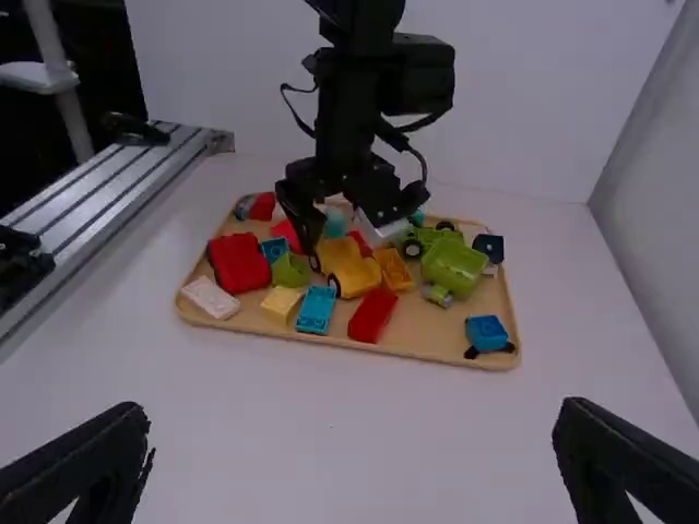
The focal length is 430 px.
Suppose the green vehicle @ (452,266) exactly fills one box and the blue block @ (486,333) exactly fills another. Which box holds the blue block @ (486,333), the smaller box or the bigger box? the smaller box
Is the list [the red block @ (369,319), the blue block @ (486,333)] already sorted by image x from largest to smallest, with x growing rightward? no
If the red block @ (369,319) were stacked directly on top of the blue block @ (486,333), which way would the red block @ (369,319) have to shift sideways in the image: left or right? right
